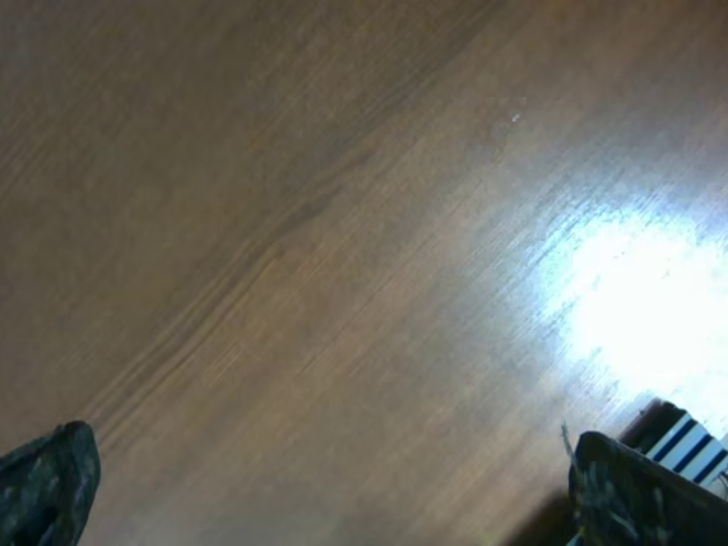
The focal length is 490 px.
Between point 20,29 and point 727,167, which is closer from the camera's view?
point 20,29

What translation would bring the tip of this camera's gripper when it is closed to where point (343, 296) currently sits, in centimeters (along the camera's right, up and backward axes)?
(-1.1, 1.7, -28.1)

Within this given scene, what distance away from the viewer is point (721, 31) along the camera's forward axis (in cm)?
38.7

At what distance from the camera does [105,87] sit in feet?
1.110

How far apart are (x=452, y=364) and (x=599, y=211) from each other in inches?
6.54

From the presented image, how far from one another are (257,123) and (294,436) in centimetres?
24.0

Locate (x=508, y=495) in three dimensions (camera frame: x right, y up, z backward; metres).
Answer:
(0.120, -0.184, -0.413)

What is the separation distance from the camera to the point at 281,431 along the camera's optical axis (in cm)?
38.3

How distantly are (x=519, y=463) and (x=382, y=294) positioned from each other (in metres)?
0.183

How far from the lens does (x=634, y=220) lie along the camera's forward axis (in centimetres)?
39.7

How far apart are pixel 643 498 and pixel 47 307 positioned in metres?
0.390

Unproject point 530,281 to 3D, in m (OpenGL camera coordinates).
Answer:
(0.130, -0.007, -0.393)

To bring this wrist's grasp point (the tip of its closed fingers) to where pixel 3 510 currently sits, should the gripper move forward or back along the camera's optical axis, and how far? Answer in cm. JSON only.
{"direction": "back", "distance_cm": 2.9}

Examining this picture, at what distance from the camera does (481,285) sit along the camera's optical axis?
38.8 cm

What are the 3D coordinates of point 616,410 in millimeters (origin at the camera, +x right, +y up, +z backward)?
(208, -113, -415)

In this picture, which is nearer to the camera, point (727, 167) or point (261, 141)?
point (261, 141)

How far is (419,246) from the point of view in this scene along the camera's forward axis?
1.242ft

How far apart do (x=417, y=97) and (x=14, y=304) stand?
13.18 inches

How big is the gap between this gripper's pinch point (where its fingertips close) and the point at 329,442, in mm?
311

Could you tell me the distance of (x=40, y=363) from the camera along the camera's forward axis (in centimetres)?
35.5

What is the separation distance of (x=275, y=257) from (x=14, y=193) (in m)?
0.193

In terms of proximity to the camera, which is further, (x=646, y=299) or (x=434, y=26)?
(x=646, y=299)

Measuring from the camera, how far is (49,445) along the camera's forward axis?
78 mm

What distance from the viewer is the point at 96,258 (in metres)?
0.351

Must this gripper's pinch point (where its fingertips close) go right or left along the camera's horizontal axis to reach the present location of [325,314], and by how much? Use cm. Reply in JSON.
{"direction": "left", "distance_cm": 2.5}
